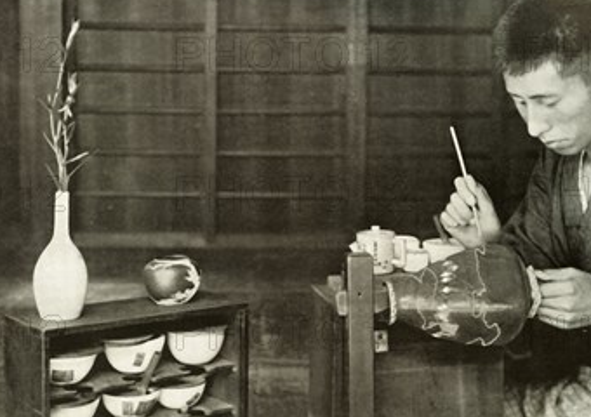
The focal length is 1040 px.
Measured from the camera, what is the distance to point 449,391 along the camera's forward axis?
326 cm

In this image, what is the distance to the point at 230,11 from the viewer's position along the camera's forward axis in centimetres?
526

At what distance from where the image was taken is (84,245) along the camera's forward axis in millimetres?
5246

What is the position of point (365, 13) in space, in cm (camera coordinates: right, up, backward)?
(35, 96, -515)

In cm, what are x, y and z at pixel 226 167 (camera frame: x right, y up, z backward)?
(-35, 21, -531)

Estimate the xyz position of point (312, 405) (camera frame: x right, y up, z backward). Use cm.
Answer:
(6, -74, -384)

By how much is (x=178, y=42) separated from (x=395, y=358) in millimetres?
2589

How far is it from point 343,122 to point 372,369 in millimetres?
2437

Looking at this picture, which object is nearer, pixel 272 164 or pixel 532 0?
pixel 532 0

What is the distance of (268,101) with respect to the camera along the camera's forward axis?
532cm

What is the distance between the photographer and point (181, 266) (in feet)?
10.8

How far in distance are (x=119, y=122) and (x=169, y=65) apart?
0.39m

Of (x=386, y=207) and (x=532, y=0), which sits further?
(x=386, y=207)

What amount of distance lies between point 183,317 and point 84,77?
92.3 inches

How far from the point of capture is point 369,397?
10.1 feet

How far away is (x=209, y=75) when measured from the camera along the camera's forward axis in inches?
205

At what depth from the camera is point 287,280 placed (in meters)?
5.29

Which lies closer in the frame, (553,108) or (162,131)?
(553,108)

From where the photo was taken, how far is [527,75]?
10.3 ft

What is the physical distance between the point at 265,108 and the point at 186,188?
0.57 meters

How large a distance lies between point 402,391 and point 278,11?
8.45ft
